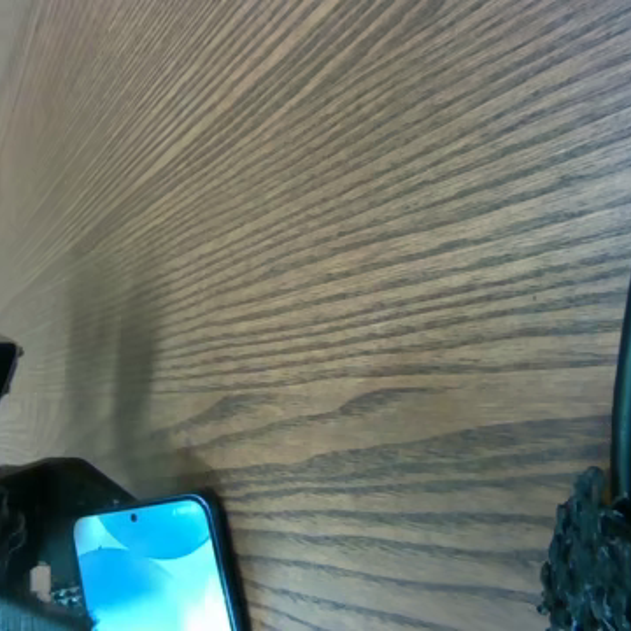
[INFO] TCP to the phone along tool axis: 89mm
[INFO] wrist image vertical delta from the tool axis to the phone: 119mm down
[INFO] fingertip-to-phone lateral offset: 50mm to the left
